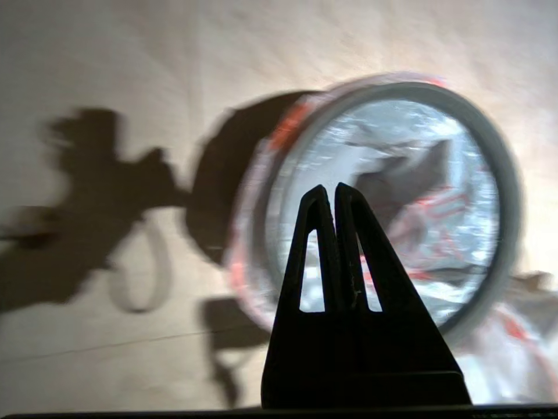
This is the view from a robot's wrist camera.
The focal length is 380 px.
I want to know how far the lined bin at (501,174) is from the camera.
It's roughly 35.6 cm from the lens.
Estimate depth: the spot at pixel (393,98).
Roughly 32.5 cm from the viewpoint.
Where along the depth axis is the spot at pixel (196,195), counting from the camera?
That's 56.5 cm.
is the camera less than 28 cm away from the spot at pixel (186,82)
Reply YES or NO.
NO
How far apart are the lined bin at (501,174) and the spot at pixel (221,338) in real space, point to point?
roughly 45.7 cm
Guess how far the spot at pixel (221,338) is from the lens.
I'd estimate 59.6 cm.
